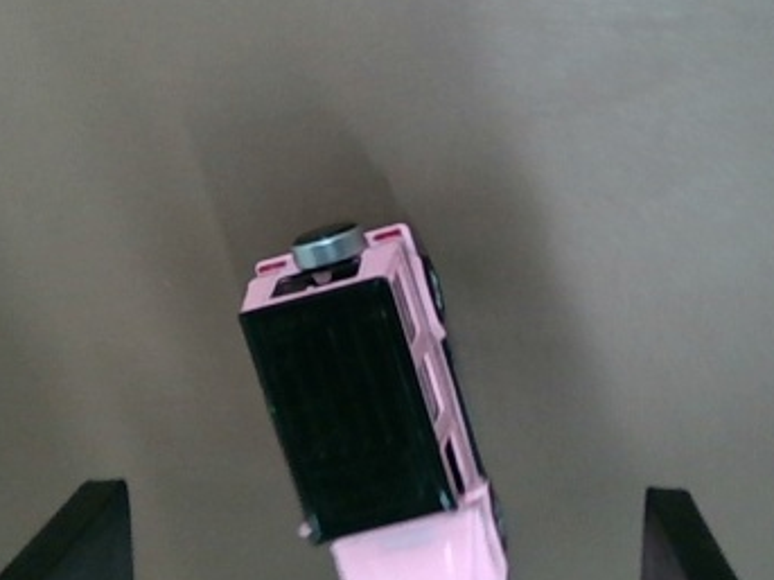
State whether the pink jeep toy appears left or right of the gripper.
Left
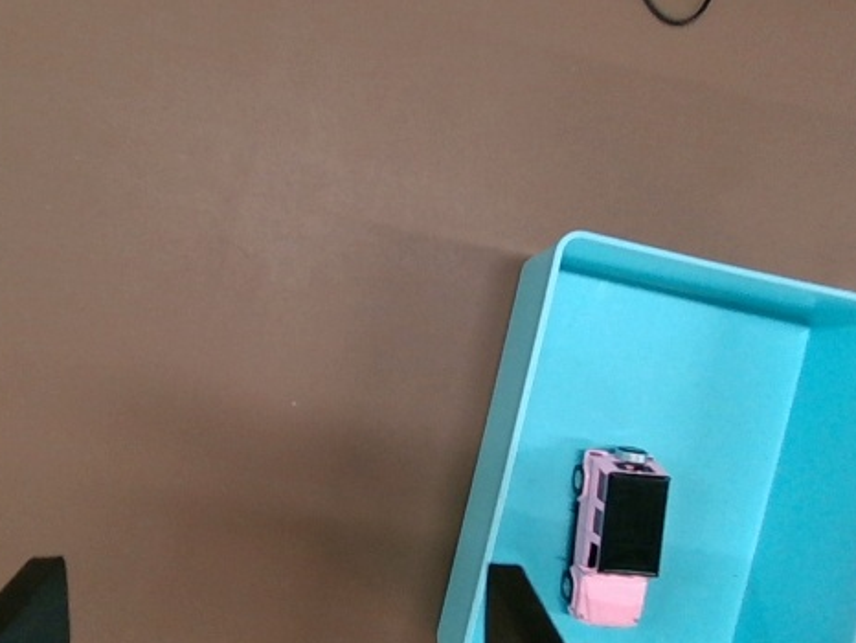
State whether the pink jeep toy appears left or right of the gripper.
Right
